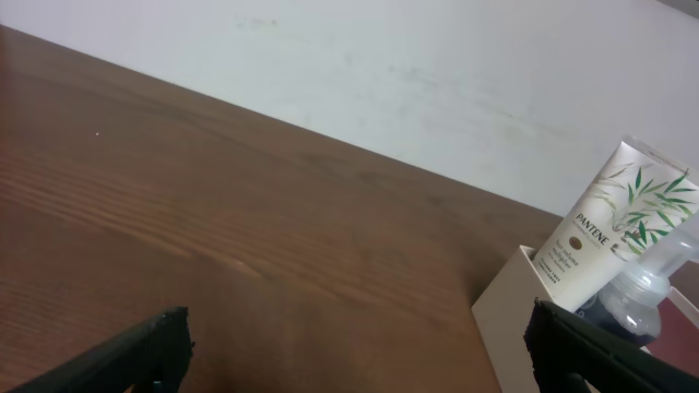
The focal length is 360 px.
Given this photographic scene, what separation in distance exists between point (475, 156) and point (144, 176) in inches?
19.70

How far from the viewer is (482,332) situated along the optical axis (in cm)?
34.3

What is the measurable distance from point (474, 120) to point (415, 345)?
0.404 m

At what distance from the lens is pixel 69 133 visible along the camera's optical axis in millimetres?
387

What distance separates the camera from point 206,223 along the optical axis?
13.60 inches

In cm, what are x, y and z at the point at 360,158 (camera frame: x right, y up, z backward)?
(1.5, 6.3, -58.5)

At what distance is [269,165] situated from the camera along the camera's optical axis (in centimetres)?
47.3

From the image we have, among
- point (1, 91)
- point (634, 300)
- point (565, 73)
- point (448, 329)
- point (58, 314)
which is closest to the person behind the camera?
point (58, 314)

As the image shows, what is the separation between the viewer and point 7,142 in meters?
0.344

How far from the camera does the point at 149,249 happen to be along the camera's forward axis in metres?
0.296

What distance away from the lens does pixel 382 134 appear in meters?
0.603

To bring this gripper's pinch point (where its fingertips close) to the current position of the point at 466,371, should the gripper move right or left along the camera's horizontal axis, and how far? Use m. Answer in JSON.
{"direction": "right", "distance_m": 0.100}

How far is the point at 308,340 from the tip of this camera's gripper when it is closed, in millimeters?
200

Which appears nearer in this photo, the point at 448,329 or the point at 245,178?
the point at 448,329

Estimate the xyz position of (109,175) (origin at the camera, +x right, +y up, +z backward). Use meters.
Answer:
(-0.244, 0.022, -0.354)

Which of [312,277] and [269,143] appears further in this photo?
[269,143]

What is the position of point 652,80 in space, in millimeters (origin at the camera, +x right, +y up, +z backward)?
(461, 180, -539)

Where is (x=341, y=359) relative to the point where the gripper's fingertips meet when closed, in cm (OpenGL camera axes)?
(-0.7, -9.1, -17.7)

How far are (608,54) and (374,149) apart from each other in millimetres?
380

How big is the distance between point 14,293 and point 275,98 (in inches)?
16.74

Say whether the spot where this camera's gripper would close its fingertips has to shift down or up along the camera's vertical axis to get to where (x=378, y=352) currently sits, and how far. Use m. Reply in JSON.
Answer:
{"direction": "down", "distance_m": 0.093}

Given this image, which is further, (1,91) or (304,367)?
(1,91)

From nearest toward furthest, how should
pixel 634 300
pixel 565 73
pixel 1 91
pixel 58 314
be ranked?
1. pixel 58 314
2. pixel 634 300
3. pixel 1 91
4. pixel 565 73

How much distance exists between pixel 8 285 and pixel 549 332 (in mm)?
316

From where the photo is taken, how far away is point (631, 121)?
1.879ft

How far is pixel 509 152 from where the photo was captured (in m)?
0.610

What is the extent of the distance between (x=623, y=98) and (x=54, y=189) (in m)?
0.751
